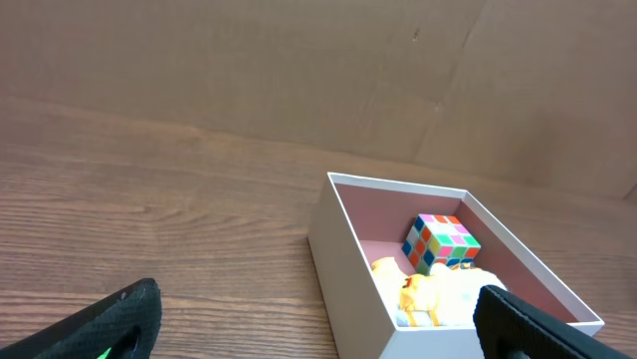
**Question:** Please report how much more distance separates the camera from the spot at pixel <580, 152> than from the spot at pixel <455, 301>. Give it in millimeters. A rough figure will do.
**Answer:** 485

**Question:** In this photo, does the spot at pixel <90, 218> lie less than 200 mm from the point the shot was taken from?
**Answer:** No

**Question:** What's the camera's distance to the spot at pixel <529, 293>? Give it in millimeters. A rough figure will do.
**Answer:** 312

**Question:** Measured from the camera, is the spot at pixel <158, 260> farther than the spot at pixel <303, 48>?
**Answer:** No

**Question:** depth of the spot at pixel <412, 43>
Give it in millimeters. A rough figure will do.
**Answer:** 557

